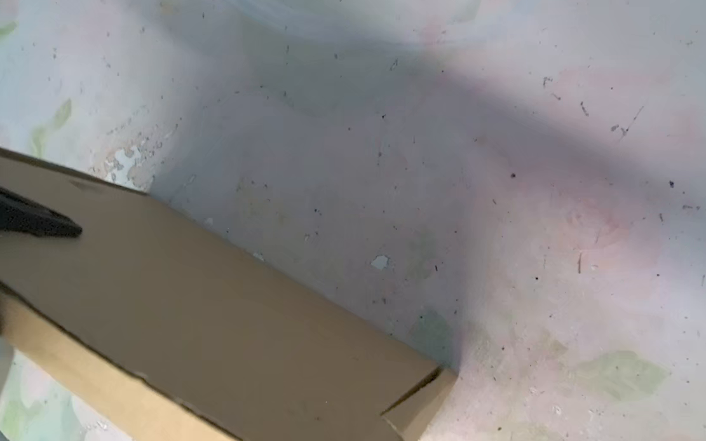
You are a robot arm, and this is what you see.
Q1. How far does pixel (401, 128) lie from the point of view of this shot?
A1. approximately 321 millimeters

Q2. Given pixel (24, 28) and pixel (197, 153), return the one farther from the camera.
A2. pixel (24, 28)

Q3. Please tell me the depth of pixel (422, 314) as seen from the camera.
A3. approximately 290 millimeters

Q4. So which is further, pixel (621, 413) or pixel (520, 40)?
A4. pixel (520, 40)

Q5. How far does pixel (633, 191) lie from the point of view of this shot?
A5. approximately 261 millimeters

